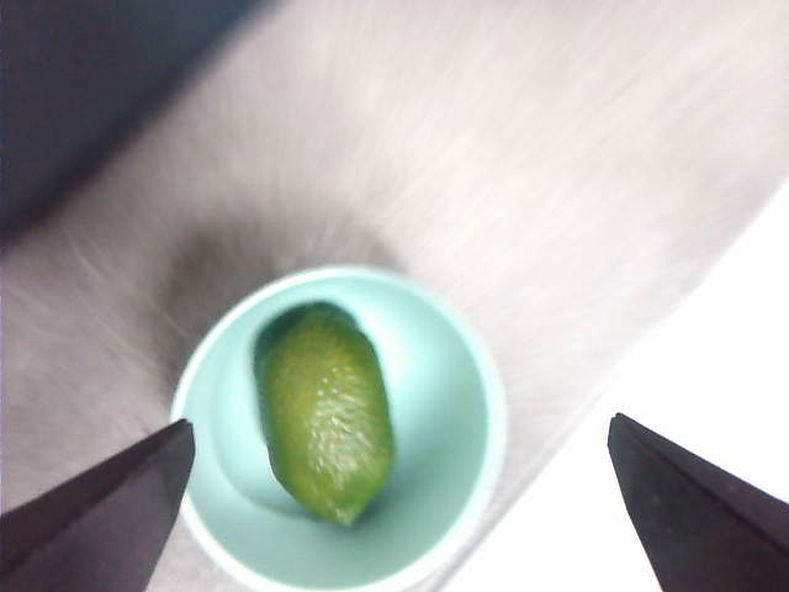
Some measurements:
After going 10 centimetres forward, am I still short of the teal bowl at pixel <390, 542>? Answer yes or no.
no
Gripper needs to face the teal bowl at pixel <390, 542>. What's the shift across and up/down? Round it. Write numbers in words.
one centimetre left; ten centimetres down
